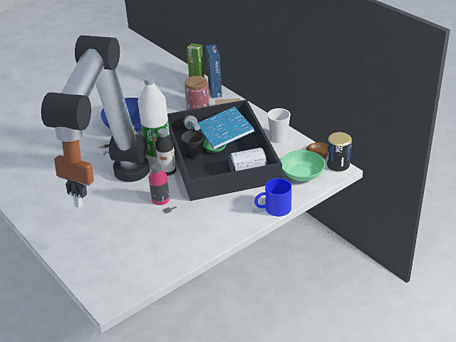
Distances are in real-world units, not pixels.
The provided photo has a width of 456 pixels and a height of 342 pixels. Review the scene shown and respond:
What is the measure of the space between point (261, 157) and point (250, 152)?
1.45 inches

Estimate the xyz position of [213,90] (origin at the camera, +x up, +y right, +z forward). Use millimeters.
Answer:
(303, -55, 2670)

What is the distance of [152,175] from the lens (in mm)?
2156

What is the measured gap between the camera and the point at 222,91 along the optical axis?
2727 millimetres

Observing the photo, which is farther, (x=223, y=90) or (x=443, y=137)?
(x=443, y=137)

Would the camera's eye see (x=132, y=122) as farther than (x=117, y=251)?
Yes

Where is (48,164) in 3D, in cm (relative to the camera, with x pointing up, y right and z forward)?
(2.3, -60.4, 240.3)

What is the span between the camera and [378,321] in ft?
9.02

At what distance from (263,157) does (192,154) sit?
0.25 m

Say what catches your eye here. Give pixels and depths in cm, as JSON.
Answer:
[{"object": "cup", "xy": [193, 143], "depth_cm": 233.0}, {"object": "bottle", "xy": [152, 116], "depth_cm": 224.5}]

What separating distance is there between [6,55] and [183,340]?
1418mm

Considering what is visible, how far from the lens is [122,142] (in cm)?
221.7

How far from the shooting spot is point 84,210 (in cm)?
220.3

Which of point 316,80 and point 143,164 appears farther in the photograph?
point 316,80

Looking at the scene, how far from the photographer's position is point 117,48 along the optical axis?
6.517ft

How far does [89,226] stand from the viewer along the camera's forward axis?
2.14 metres

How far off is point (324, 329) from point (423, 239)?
2.239 ft

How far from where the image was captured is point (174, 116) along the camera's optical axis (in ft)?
8.16
